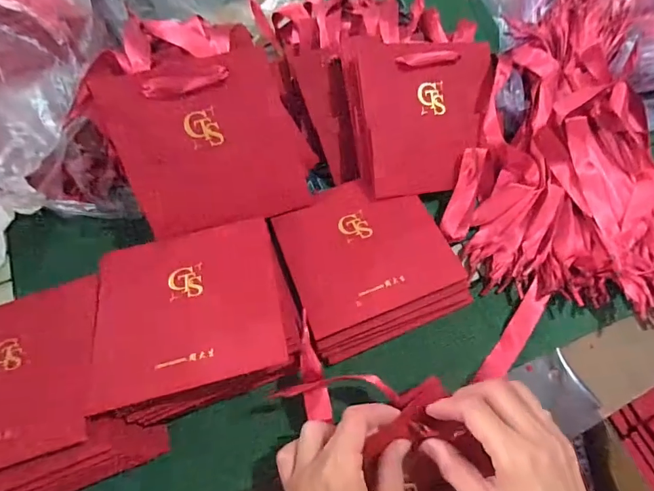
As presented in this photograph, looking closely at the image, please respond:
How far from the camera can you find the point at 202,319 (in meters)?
0.333

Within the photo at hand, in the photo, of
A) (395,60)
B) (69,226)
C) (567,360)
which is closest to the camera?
(567,360)

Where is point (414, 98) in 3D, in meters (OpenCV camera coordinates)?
(0.086, -0.142, 0.405)

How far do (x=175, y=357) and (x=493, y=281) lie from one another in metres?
0.275

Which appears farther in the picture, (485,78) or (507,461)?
(485,78)

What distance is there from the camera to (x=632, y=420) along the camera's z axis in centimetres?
53.9

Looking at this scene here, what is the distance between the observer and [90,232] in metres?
0.443

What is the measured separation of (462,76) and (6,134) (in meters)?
0.387

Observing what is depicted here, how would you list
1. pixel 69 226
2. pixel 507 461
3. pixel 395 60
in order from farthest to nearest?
pixel 69 226 > pixel 395 60 > pixel 507 461

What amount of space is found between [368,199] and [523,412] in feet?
0.739

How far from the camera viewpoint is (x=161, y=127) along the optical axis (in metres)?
0.360

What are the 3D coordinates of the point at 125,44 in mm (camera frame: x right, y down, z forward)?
(-159, -160, 354)

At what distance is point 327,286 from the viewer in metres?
0.356

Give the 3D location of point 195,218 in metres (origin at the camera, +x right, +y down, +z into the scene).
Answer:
(-0.114, -0.023, 0.382)

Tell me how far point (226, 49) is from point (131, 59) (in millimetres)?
73

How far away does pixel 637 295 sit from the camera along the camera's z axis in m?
0.328

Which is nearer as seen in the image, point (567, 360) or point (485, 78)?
point (567, 360)

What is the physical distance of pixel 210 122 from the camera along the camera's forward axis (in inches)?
14.52

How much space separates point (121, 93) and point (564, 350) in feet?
1.408

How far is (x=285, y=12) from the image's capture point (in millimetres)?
499

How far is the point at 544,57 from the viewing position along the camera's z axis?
15.61 inches

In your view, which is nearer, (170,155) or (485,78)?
(170,155)

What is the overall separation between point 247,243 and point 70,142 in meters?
0.219
